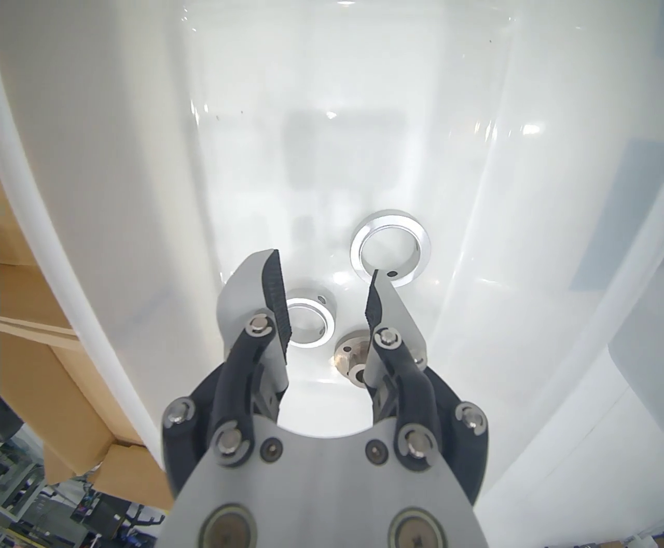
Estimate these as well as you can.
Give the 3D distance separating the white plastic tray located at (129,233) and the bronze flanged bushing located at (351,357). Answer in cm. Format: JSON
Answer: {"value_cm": 18.0}
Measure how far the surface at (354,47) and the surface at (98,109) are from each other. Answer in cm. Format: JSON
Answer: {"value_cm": 13.9}
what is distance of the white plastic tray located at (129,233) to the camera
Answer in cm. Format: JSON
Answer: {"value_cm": 15.1}
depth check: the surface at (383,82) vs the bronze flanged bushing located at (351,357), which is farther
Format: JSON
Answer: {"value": "bronze flanged bushing located at (351,357)"}
